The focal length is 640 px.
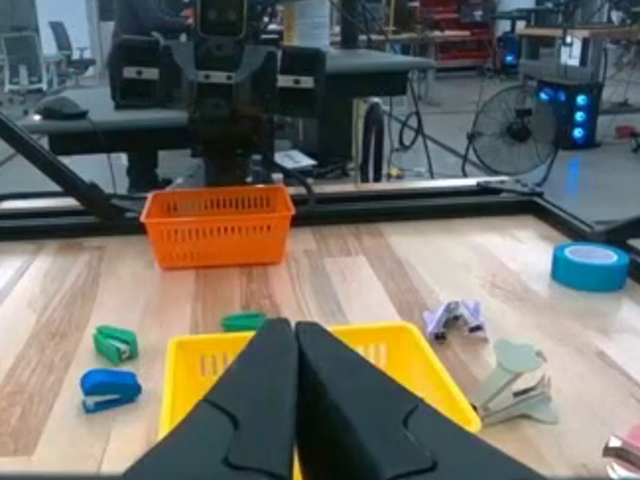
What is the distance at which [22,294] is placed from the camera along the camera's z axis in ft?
1.895

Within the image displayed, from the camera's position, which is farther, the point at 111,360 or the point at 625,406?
the point at 111,360

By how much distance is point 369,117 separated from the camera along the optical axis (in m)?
1.519

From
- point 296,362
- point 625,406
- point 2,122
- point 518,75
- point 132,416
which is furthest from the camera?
point 518,75

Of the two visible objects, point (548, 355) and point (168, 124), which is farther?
point (168, 124)

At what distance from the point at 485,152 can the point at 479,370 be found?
3.961 metres

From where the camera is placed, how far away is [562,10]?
4.859 metres

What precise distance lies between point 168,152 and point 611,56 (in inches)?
204.30

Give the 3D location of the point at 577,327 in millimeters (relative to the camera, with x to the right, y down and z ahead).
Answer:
(199, 69, 533)

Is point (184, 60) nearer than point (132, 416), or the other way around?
point (132, 416)

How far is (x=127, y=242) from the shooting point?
0.707 meters

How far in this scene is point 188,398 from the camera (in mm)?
366

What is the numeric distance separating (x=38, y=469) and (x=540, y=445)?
0.292m

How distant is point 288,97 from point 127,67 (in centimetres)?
14.8

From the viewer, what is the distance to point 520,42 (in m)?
5.111

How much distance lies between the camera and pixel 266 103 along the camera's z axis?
570 millimetres

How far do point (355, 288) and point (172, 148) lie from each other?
2.185 ft

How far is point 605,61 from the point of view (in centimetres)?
500.3

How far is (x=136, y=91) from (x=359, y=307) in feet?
0.907

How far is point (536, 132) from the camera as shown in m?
4.288

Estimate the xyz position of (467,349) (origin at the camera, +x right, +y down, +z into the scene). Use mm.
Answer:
(107, 81, 495)

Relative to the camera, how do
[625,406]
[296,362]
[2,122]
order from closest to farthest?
[296,362] → [625,406] → [2,122]

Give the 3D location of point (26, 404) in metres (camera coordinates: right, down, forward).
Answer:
(-0.199, 0.112, 0.410)
